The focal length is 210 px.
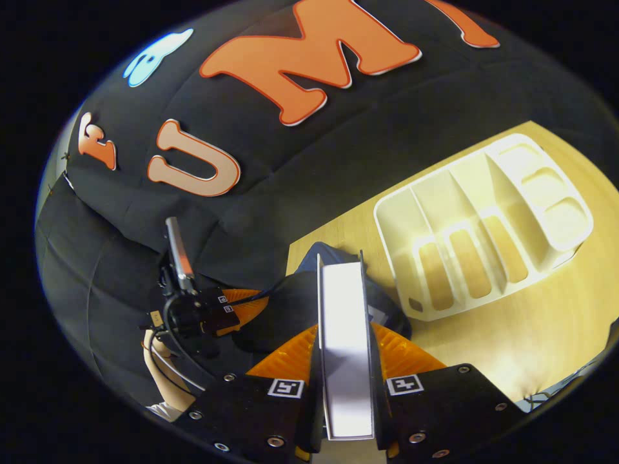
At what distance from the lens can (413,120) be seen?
1.275 ft

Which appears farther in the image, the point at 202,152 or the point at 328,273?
the point at 202,152

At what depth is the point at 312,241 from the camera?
0.787 metres

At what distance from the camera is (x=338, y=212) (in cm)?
72.1

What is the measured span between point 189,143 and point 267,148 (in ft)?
0.677

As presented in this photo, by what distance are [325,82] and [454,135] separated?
1.268 feet

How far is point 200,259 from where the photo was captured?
0.675m

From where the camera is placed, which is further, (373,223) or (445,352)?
(373,223)

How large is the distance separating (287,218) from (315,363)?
64.2cm

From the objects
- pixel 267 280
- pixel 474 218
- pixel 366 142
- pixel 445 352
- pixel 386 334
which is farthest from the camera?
pixel 267 280

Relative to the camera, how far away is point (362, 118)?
39.3 cm

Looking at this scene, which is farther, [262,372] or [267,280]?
[267,280]

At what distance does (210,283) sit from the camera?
0.753 meters

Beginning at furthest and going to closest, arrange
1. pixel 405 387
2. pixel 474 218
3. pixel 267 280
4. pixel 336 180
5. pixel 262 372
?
pixel 267 280 > pixel 336 180 > pixel 474 218 > pixel 262 372 > pixel 405 387

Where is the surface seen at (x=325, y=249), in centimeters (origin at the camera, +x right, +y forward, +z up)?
(4.0, 52.7, -5.1)

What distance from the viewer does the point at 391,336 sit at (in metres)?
0.105

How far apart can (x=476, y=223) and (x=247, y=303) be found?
49.8cm

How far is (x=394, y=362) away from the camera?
77 millimetres

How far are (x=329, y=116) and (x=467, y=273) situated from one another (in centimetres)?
48.6

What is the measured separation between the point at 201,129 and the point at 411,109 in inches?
19.23

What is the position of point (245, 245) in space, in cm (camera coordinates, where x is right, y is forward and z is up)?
(-22.9, 71.5, -5.4)

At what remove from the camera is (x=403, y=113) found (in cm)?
37.2

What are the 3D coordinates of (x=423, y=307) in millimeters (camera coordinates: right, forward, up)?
(234, 362, -182)
